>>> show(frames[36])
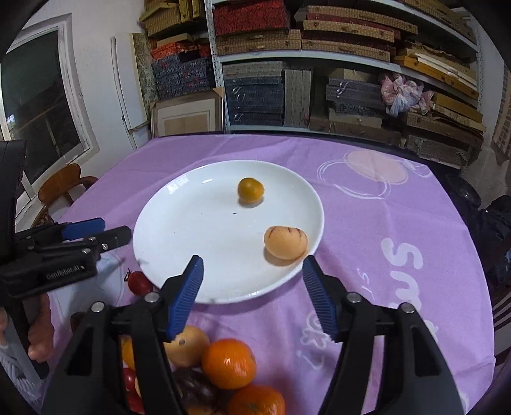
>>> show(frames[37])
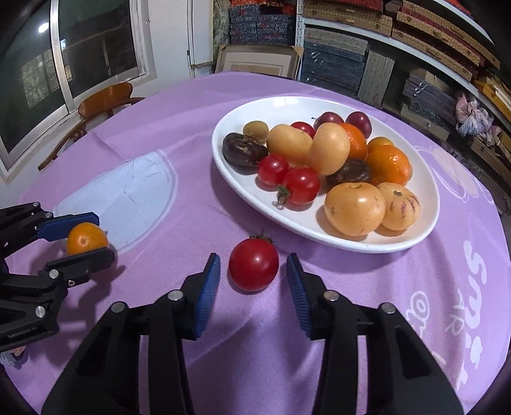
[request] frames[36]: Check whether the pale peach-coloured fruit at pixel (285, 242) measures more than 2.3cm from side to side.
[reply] yes
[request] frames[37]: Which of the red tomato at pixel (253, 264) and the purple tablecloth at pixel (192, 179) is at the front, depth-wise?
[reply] red tomato
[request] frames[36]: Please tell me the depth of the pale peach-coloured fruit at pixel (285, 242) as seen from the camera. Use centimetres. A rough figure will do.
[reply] 19
